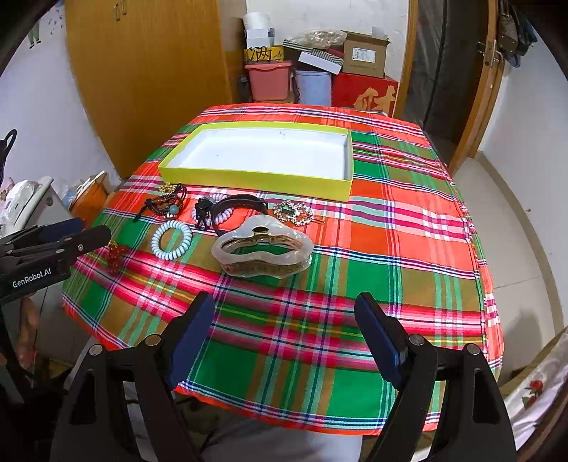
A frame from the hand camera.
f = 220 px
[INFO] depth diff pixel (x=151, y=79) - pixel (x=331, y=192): 0.342 m.
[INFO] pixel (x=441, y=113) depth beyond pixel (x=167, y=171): 0.983 m.
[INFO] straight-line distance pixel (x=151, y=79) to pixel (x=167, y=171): 0.741 m.
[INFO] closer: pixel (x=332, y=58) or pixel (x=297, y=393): Pixel (x=297, y=393).
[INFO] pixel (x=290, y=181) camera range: 0.259 m.
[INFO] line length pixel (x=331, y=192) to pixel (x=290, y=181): 0.051 m.
